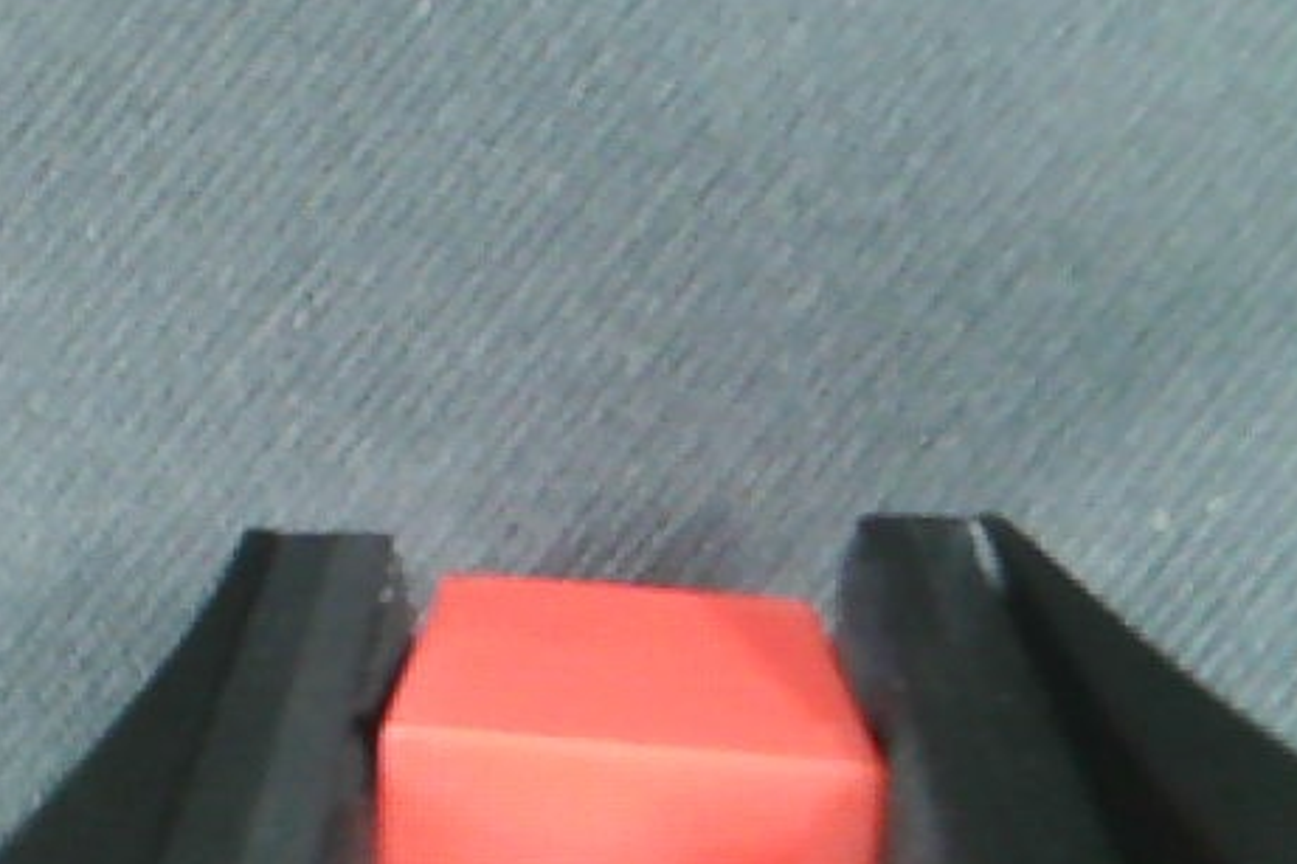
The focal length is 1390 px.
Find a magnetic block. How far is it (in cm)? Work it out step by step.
Pixel: (628, 772)
Endpoints: (380, 768), (883, 781)
Size in the image = √((883 - 380)² + (781 - 768)²) = 503 px
Real size ≈ 3.2 cm
Distance from the camera = focal length × real size / size in the image = 1390 × 3.2 / 503 = 8.8 cm
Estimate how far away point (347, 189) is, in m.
0.141
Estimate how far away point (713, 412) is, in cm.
14.1
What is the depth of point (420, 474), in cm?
14.0
